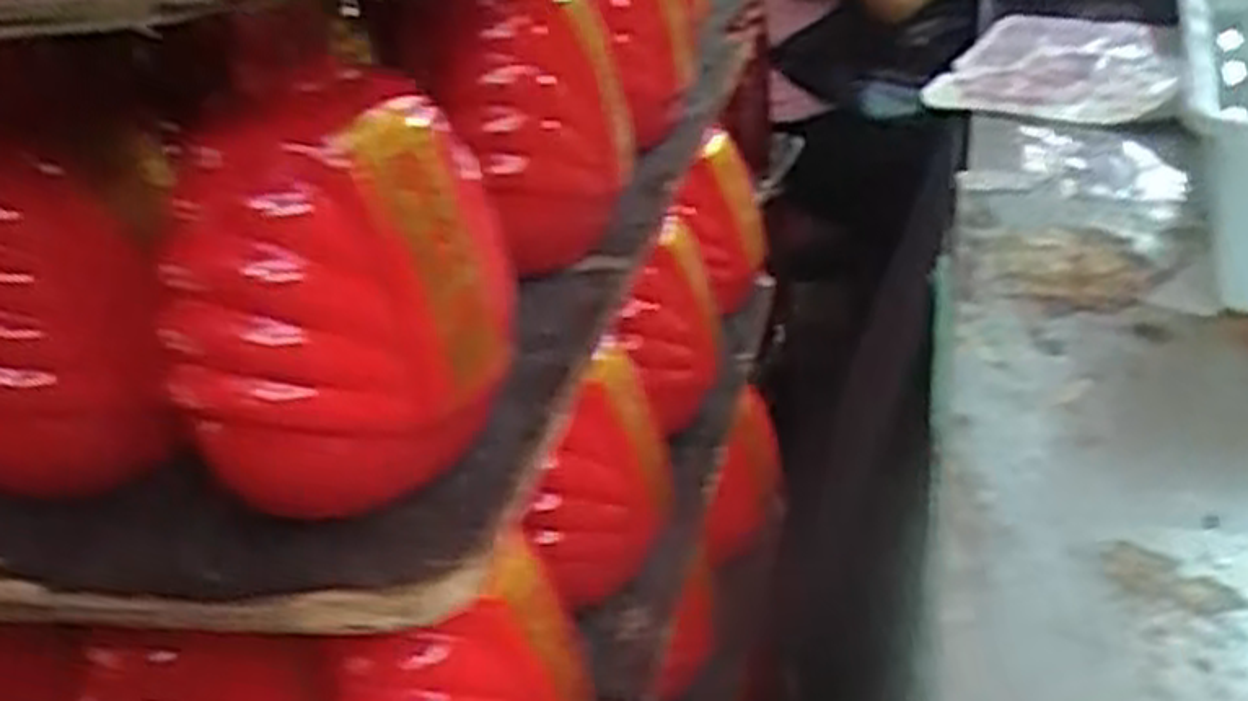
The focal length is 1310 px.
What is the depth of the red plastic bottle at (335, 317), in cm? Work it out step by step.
Edges: (335, 67), (335, 518)
True size ≈ 14.1 cm
Size in the image = 518 − 67 = 451 px
Depth = focal length × true size ÷ size in the image = 1310 × 14.1 ÷ 451 = 41.0 cm
